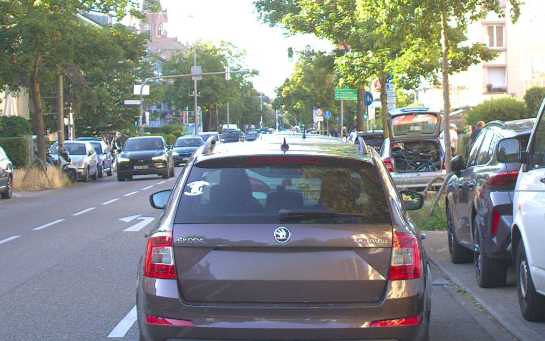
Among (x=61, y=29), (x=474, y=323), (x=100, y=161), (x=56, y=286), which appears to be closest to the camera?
(x=474, y=323)

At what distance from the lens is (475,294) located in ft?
46.7

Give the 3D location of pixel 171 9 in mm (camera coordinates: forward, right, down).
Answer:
(46740, -3122, -4968)

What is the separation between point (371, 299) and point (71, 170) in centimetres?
4193

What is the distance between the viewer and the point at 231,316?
804cm

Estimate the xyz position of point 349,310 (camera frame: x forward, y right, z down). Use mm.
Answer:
(8072, 410, 745)

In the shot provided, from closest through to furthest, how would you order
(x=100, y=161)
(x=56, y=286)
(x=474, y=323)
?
(x=474, y=323), (x=56, y=286), (x=100, y=161)

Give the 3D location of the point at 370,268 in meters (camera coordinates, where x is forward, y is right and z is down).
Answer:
(8.14, 0.53, 0.53)

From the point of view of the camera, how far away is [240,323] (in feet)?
26.4

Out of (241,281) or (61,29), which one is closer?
(241,281)

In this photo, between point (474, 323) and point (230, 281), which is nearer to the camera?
point (230, 281)

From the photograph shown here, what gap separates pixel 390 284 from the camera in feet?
26.6

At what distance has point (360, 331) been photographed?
8.03 metres

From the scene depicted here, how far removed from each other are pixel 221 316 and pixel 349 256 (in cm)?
76

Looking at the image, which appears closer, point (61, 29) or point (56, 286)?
point (56, 286)

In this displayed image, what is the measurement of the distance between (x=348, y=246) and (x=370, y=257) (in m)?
0.14

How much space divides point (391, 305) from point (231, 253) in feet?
2.97

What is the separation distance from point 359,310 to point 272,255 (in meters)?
0.60

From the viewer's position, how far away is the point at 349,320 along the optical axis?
806 centimetres

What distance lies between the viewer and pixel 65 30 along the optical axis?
4385cm

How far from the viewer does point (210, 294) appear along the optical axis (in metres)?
8.13

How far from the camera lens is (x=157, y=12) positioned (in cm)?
4998

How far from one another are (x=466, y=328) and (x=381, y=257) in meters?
3.94
